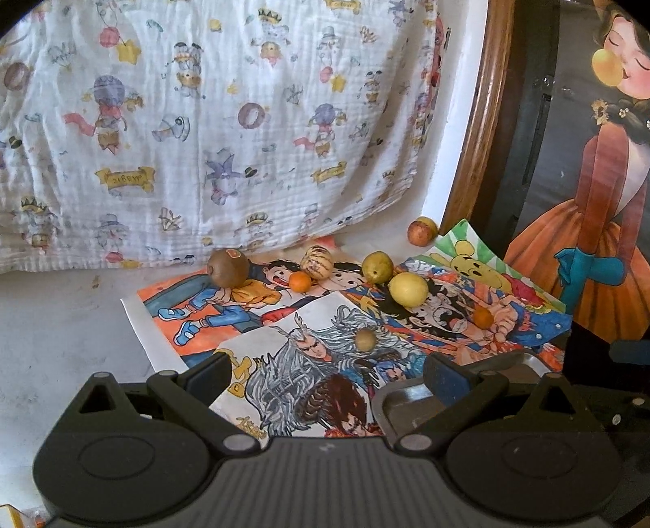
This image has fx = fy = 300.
> Work out which of the patterned white cloth at [163, 133] and the striped round fruit at [317, 262] is closer to the camera.
patterned white cloth
> In the real world, how wide is the pale yellow fruit at [409, 290] (centimetres)? Leave out the unit.
6.2
> The patterned white cloth at [163, 133] is how far from the small orange fruit at [299, 281] (centimetres)? Leave out the unit.
27.6
> Need depth of the pale yellow fruit at [409, 290] from the camera. (Unit: centimetres) Leave out the unit.
45.1
